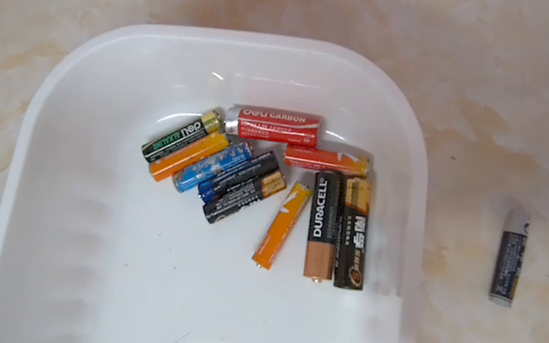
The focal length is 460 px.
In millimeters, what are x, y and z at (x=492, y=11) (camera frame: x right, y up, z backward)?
(120, 82, -246)

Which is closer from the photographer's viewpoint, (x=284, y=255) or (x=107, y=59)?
(x=107, y=59)

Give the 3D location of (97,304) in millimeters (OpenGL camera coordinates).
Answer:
(-91, -64, -237)

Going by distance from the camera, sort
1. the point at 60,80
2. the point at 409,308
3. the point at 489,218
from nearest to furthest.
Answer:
the point at 409,308 → the point at 60,80 → the point at 489,218

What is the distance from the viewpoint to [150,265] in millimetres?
240

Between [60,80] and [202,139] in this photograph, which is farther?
[202,139]

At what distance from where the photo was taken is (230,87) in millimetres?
228

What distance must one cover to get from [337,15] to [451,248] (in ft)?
0.438

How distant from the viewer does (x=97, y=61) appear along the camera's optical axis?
0.667 feet

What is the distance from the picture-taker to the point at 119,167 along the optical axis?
250 mm

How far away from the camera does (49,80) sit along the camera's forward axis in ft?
0.646

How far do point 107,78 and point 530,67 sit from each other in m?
0.215

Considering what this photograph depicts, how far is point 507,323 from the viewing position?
213 millimetres

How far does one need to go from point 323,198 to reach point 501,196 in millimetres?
90

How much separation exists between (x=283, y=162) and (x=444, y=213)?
8.6cm

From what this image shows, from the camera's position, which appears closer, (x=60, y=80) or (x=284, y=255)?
(x=60, y=80)

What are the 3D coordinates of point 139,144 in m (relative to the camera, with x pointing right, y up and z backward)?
(-0.074, 0.014, -0.254)

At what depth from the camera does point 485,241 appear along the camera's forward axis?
0.729 ft

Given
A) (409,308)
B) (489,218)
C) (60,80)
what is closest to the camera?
(409,308)

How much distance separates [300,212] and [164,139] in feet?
0.264

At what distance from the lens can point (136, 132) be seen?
253 mm

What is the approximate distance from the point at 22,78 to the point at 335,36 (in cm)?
18.6

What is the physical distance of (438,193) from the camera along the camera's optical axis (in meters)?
0.230
